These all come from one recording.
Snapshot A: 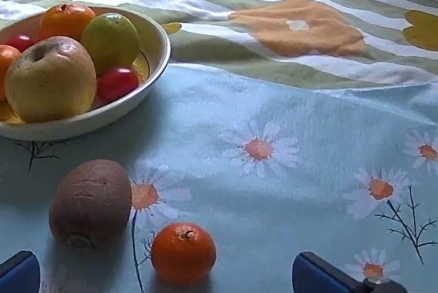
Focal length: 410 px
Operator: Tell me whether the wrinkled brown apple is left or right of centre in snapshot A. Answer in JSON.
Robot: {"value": "left"}
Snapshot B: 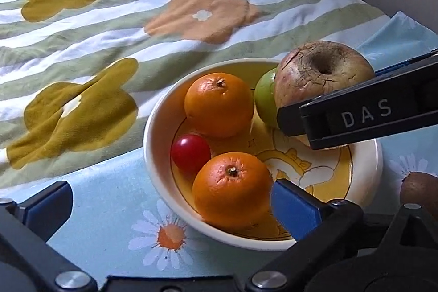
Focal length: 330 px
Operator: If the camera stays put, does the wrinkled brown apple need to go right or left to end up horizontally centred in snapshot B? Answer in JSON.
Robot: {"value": "left"}
